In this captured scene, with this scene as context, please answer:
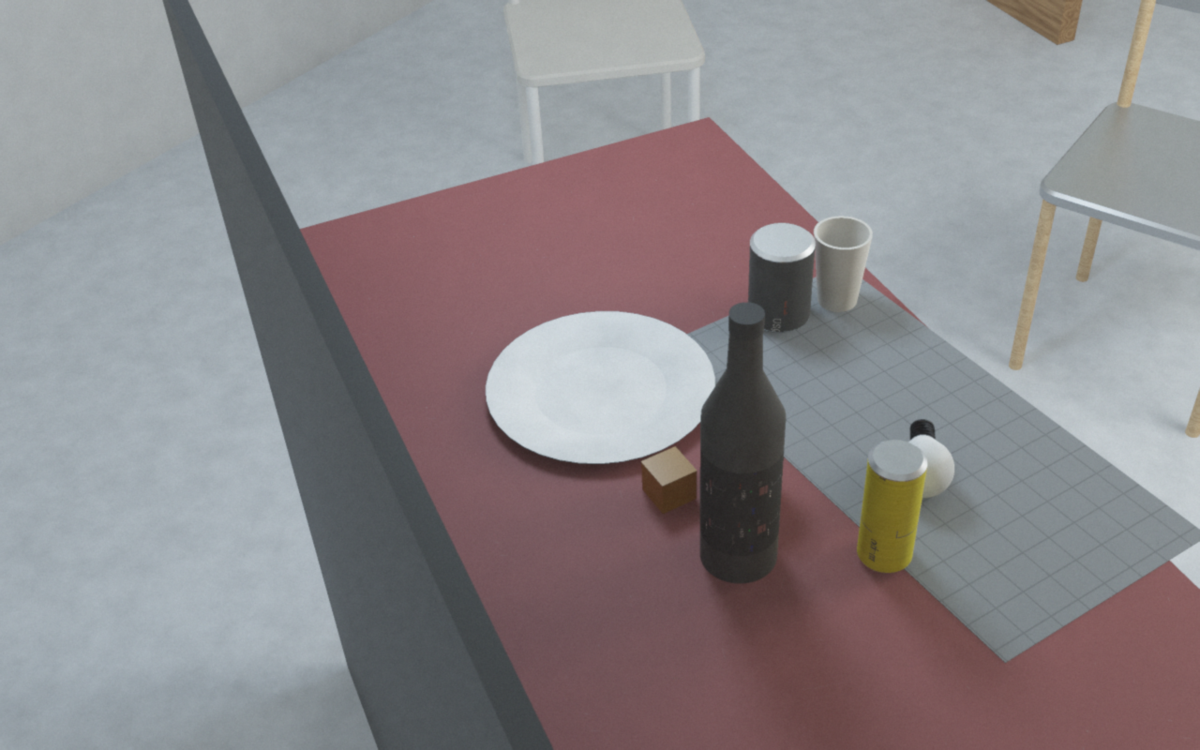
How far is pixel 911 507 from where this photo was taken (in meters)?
1.212

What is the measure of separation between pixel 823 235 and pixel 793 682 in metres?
0.587

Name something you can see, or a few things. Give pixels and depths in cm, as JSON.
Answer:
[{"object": "bottle", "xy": [742, 458], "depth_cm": 116.3}, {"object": "cup", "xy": [840, 261], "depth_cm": 152.1}]

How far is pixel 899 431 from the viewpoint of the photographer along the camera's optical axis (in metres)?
1.420

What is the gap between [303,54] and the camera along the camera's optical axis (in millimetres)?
4017

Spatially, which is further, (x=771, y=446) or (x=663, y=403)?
(x=663, y=403)

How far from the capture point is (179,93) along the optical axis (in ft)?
12.126

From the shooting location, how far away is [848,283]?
5.075 ft

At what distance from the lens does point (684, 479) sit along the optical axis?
1.331 metres

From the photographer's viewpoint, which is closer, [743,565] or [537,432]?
[743,565]

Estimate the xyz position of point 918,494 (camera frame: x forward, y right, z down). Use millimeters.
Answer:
(1206, 290, 109)

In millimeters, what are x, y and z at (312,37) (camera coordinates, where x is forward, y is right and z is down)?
(4021, -873, -1027)

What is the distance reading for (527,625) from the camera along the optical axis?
49.04 inches

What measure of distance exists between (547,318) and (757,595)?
48.6 cm

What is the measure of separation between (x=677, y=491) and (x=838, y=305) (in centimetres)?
37.1

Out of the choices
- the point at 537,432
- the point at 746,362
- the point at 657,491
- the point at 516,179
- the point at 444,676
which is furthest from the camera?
the point at 516,179

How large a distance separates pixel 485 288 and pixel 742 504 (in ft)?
1.872

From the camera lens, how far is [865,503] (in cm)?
123.3
